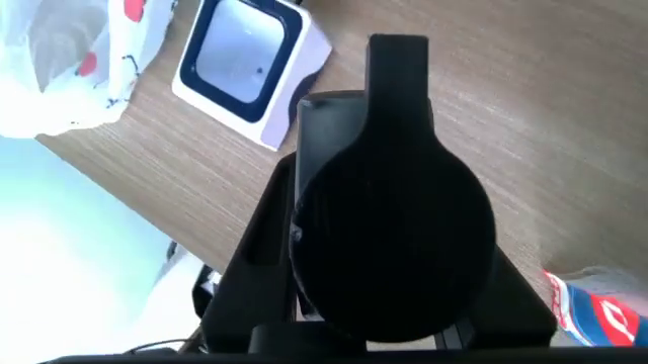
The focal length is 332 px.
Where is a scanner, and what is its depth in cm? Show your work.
Position in the image: (249, 55)
Edges: (192, 28), (308, 90)
Apparent size = √((308 - 192)² + (90 - 28)²) = 132 px
Actual size ≈ 10.2 cm
Distance = focal length × actual size / apparent size = 332 × 10.2 / 132 = 25.7 cm
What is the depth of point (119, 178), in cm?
35.4
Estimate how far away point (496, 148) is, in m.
0.27
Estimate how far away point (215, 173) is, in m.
0.33
